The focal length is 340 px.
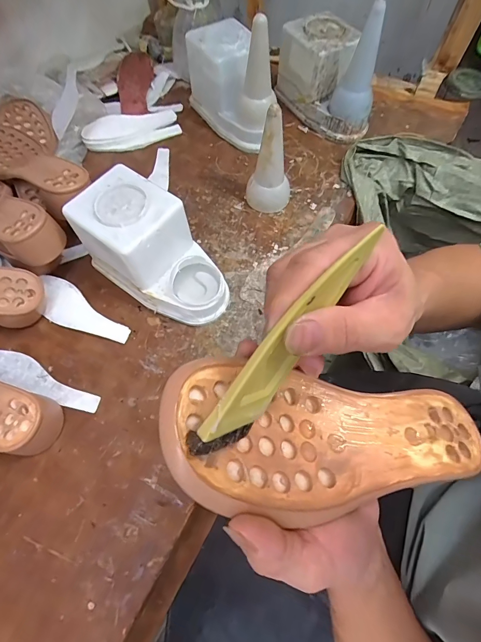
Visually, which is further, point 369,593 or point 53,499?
point 53,499

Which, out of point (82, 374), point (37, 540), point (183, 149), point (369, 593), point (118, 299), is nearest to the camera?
point (369, 593)

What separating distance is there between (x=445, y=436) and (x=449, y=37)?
79.9 centimetres

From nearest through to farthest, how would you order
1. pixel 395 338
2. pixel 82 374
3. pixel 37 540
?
pixel 395 338 < pixel 37 540 < pixel 82 374

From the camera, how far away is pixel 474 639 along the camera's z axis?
22.2 centimetres

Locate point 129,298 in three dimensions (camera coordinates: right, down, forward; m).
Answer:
(-0.155, -0.031, 0.481)

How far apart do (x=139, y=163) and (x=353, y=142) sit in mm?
380

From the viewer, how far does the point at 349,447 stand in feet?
0.730

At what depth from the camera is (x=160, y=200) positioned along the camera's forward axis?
1.326 ft

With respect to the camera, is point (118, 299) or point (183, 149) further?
point (183, 149)

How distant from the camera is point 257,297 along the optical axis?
479 millimetres

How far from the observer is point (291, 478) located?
0.641ft

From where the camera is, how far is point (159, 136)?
0.633 m

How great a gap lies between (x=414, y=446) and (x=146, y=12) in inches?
40.14

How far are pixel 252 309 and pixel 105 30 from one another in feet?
2.363

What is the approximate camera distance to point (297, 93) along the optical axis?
626 millimetres

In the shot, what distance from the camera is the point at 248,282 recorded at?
490mm

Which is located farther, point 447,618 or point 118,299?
point 118,299

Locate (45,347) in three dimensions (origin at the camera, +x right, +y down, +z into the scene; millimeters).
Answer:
(-256, 35, 453)

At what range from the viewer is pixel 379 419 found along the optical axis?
237mm

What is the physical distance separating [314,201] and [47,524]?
555 mm

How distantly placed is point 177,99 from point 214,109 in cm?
13.0

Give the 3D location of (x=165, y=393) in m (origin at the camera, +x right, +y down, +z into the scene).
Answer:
(-0.039, 0.037, 0.178)
